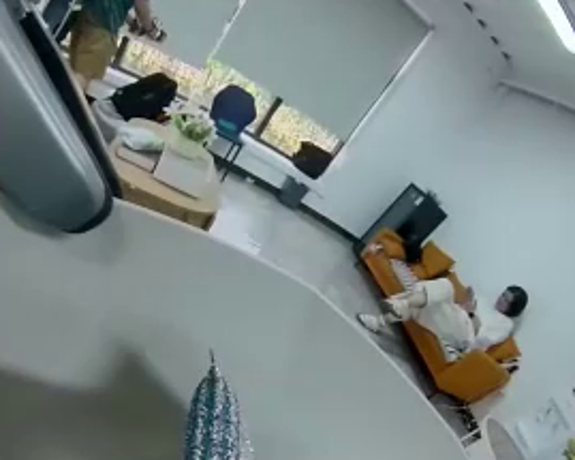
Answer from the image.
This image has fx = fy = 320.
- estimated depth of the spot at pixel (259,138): 3.55 m.
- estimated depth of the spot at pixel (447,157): 3.71 m.
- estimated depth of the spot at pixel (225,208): 2.57 m.
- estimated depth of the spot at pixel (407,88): 3.42 m.
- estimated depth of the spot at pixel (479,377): 2.04 m.
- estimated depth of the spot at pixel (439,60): 3.31 m.
